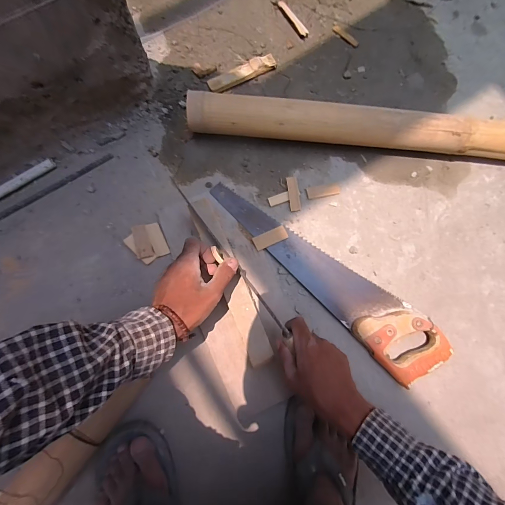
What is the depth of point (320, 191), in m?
0.561
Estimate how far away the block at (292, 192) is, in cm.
54.9
